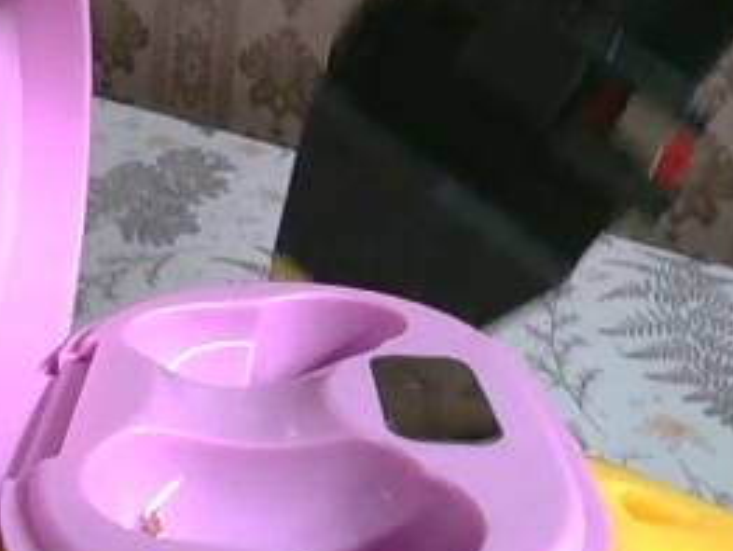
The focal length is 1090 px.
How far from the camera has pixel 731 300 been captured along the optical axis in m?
0.639

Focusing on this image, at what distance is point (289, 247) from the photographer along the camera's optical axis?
0.694ft

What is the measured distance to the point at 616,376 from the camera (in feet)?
1.858

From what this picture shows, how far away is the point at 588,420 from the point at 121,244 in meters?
0.261

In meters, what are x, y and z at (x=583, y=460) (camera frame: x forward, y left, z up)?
(0.078, -0.015, -0.012)

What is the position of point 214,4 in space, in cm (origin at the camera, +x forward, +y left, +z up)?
(75.5, 10.9, 19.3)

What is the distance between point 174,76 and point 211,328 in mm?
730

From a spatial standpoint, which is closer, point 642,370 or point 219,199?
point 642,370

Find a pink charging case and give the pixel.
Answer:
(297, 544)

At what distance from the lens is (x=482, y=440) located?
0.078 metres

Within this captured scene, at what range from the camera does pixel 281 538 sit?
0.246 feet

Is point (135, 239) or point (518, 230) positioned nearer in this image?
point (518, 230)

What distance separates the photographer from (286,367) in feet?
0.311

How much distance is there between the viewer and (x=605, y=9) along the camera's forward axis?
0.195 meters

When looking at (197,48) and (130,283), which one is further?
(197,48)

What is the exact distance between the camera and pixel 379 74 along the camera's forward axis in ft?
0.673

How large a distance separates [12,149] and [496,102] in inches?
4.74

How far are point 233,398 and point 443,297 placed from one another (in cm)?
12.6
